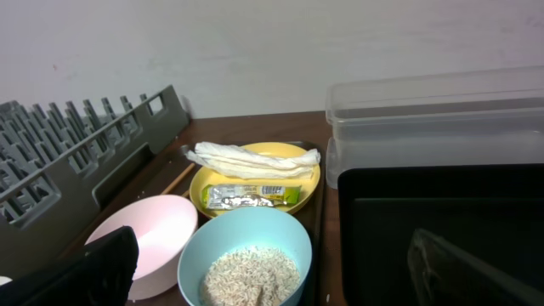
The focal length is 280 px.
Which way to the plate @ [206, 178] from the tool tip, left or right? left
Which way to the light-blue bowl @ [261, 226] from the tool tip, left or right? left
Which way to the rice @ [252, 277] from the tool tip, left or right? left
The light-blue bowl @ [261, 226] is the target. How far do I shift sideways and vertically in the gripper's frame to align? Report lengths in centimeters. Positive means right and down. (-1.0, 12.8)
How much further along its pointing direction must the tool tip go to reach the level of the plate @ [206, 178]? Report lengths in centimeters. 29.9
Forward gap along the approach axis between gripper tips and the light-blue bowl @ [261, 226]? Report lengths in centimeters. 16.8
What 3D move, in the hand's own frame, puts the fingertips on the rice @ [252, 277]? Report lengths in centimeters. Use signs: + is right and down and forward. (-1.7, 14.3, 11.3)
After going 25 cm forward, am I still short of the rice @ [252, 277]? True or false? false
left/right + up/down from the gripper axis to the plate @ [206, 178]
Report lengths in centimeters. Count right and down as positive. (-9.9, 14.3)
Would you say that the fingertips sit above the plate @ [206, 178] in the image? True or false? false
